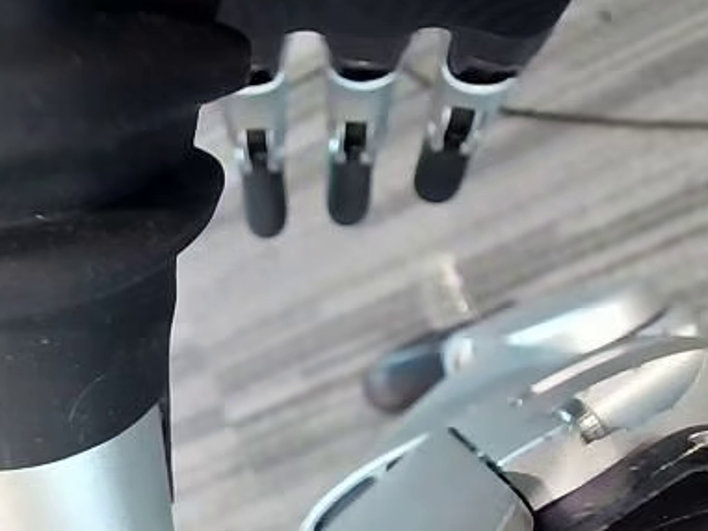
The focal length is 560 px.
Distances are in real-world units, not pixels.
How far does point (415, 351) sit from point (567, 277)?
0.172 m

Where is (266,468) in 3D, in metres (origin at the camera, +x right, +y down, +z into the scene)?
(-0.097, 0.226, 0.608)

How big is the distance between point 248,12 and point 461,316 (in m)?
0.528

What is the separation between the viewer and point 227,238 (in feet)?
2.134

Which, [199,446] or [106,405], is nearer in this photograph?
[106,405]

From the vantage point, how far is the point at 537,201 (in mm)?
598

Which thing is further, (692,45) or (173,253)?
(692,45)

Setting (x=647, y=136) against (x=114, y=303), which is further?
(x=647, y=136)

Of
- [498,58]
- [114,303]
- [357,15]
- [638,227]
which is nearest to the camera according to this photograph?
[114,303]

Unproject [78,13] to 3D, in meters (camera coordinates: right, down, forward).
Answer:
(-0.024, -0.022, 0.049)

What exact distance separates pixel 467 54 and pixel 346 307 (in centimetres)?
50.4

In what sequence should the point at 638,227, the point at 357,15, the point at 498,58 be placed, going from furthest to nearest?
the point at 638,227
the point at 498,58
the point at 357,15

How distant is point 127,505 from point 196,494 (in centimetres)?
60.3

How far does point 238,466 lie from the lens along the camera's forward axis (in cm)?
61.3

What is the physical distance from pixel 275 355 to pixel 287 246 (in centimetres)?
12.5

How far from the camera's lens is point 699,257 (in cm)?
56.8

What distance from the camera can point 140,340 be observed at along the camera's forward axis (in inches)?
2.74

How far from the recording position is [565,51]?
0.614 metres

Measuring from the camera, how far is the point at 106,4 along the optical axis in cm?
5.1

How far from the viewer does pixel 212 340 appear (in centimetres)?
63.7

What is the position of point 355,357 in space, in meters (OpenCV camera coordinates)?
(0.002, 0.100, 0.608)

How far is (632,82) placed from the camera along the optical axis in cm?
60.0
